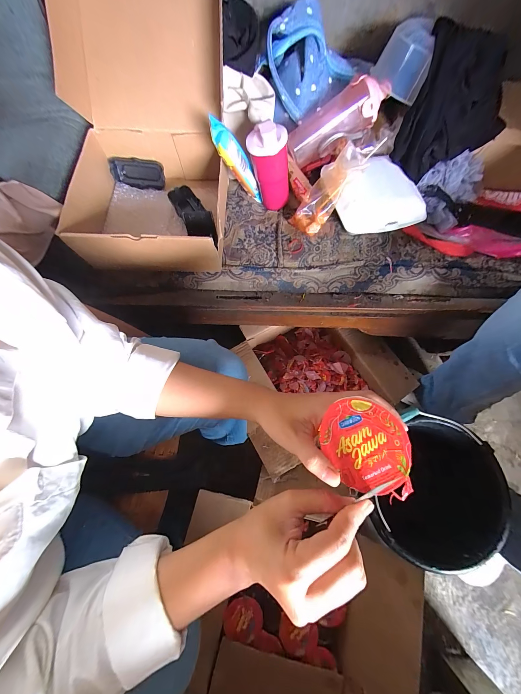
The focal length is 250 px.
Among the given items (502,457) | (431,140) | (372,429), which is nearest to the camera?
(372,429)

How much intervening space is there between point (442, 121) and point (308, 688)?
1028mm

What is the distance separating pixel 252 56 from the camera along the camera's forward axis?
49.8 cm

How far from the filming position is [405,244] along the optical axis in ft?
1.71

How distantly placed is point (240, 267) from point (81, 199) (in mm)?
329

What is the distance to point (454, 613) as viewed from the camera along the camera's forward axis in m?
0.59

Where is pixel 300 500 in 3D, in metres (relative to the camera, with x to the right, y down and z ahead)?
(0.032, 0.122, 0.198)

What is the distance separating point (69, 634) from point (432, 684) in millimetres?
818

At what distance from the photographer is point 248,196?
1.847 ft

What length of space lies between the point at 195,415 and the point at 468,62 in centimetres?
68.8

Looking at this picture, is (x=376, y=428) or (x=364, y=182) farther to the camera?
(x=364, y=182)

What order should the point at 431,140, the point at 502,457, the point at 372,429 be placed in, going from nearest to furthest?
the point at 372,429, the point at 431,140, the point at 502,457

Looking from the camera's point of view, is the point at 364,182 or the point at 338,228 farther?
the point at 338,228

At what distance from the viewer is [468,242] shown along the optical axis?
1.669 feet

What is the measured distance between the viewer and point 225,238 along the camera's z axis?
52.2 centimetres

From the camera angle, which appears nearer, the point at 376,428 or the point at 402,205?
the point at 376,428

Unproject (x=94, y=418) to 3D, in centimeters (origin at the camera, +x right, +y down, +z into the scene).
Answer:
(-20.1, 8.6, 30.2)

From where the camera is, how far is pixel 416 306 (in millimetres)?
529

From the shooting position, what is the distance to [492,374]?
0.48m

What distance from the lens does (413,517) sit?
52.6 cm

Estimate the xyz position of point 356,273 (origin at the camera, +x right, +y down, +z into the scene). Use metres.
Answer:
(0.195, -0.150, 0.507)

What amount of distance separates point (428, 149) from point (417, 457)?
642 mm

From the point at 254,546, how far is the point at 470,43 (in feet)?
2.44
